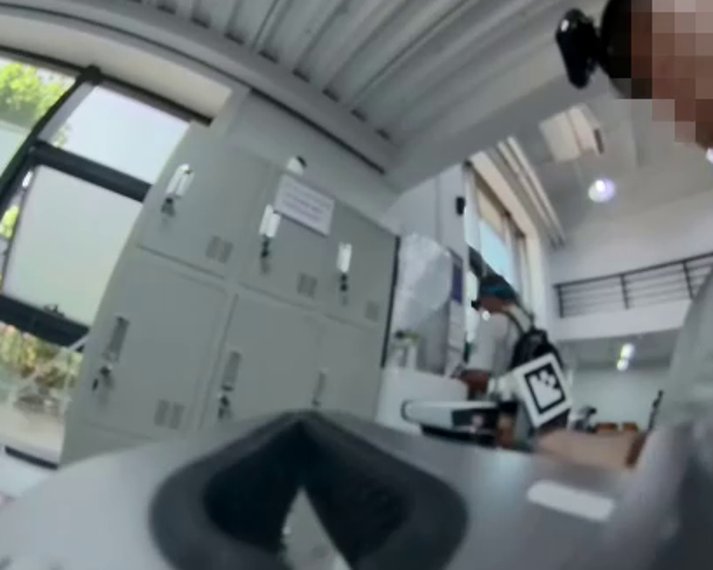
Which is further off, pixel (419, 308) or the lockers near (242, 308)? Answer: pixel (419, 308)
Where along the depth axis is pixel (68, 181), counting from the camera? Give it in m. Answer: 0.811 metres
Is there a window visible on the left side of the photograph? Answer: Yes, a window is visible on the left side.
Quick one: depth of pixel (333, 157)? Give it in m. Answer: 1.634 metres
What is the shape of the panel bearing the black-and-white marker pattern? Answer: It is square.
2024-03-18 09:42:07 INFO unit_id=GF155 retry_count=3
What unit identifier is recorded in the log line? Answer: GF155
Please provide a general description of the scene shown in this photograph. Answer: The photograph shows a bright indoor space with pale walls, windows and a ribbed ceiling, viewed through a wide-angle lens. A bank of grey storage units stands on the left, while people are partly visible on the right. Part of a dark gripper appears in the foreground at the bottom.
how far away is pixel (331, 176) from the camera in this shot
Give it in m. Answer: 1.586 metres
